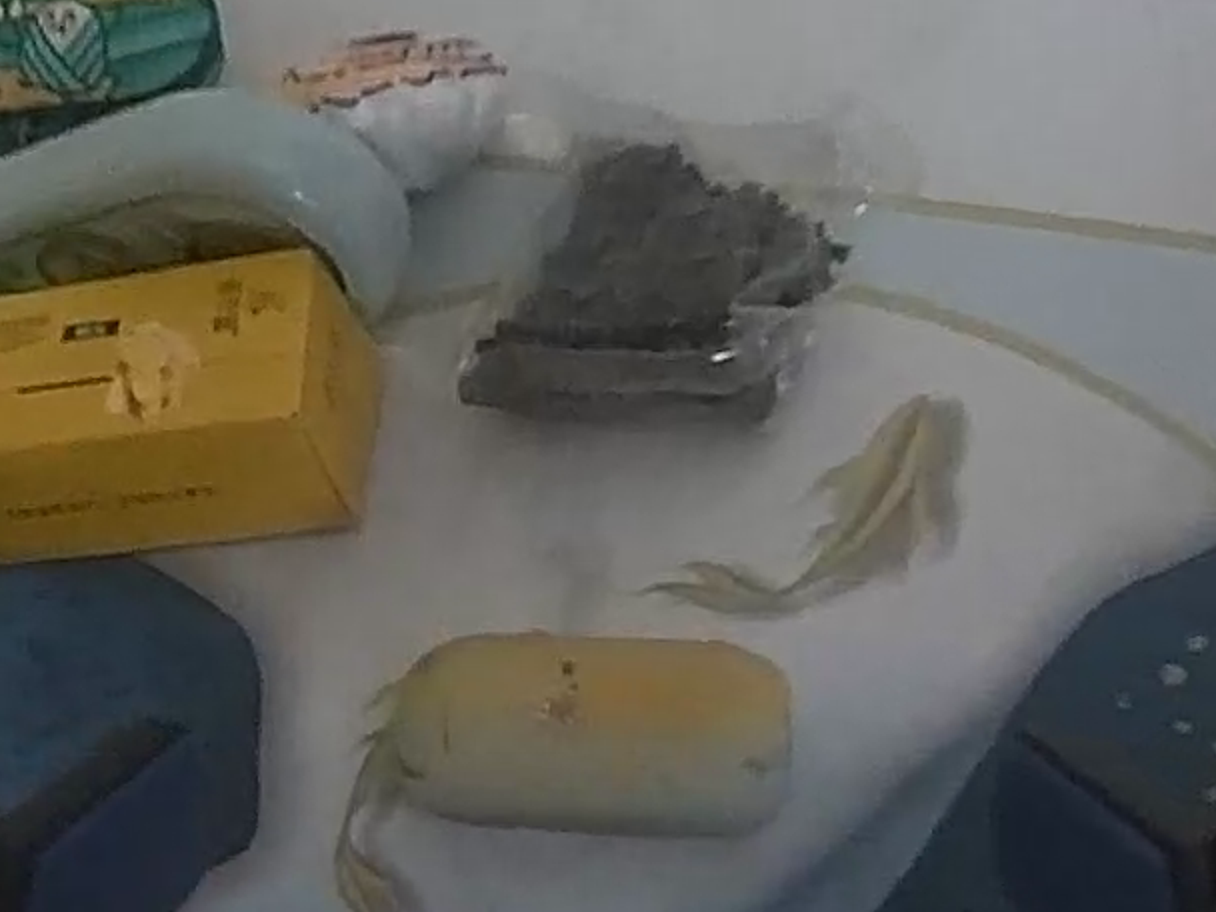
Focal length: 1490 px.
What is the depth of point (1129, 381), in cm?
22.4
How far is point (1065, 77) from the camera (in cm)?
26.4
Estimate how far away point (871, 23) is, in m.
0.28
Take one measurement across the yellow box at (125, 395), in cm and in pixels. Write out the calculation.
Real span ≈ 4.1 cm
Opposite edges: (111, 281), (145, 549)
Span in the image = √((145 - 111)² + (549 - 281)²) = 270 px
